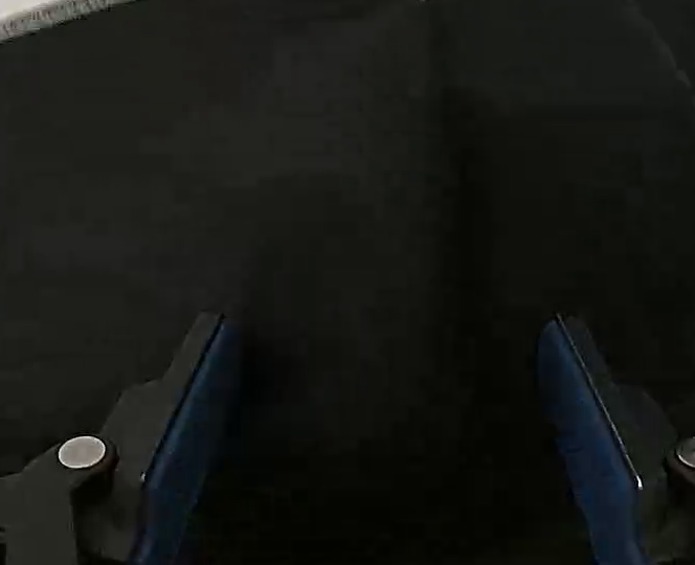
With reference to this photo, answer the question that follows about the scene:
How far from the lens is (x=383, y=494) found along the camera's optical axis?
0.398 ft

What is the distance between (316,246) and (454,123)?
0.045 metres

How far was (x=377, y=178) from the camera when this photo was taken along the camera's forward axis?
142mm

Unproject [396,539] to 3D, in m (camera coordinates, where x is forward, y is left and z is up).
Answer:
(0.120, -0.009, -0.051)

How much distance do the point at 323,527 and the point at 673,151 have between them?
0.344 feet

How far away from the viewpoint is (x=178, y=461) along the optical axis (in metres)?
0.086

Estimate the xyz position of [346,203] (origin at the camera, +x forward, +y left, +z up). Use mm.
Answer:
(141, 0, 17)

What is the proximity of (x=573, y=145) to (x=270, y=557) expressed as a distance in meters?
0.107

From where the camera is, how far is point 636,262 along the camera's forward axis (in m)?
0.124

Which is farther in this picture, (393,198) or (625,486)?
(393,198)

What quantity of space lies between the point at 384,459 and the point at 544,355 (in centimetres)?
3.6

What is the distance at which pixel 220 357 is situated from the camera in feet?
0.380

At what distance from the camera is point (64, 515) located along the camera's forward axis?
0.068m

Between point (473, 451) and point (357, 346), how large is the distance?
31 mm

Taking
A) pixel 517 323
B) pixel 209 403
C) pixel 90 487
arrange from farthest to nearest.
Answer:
1. pixel 517 323
2. pixel 209 403
3. pixel 90 487

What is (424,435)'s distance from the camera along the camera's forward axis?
0.122 m

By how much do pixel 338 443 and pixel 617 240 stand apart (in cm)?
6.9

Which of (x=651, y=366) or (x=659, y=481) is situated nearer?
(x=659, y=481)

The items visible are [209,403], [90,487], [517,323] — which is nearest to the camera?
[90,487]

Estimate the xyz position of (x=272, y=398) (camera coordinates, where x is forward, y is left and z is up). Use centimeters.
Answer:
(12.5, 1.5, -2.3)

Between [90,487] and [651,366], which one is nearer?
[90,487]

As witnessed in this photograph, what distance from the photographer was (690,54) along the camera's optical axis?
0.121 meters

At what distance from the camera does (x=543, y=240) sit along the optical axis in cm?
13.3
